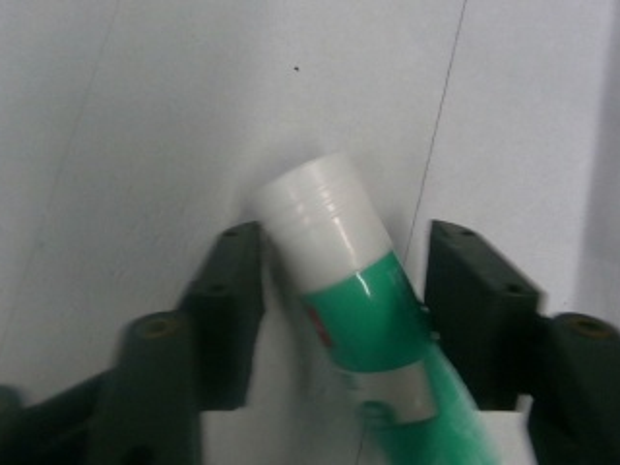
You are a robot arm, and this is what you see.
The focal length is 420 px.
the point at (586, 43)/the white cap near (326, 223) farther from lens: point at (586, 43)
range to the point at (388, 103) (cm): 11.9
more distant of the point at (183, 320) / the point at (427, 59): point at (427, 59)
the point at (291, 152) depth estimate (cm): 11.3
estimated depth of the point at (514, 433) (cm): 11.8
